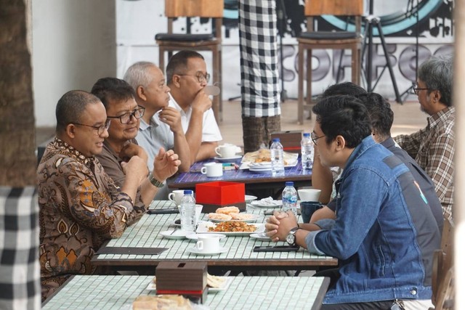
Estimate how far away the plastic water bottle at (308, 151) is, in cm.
1022.7
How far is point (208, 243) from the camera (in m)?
6.094
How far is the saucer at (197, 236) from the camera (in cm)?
652.8
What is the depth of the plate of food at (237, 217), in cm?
721.0
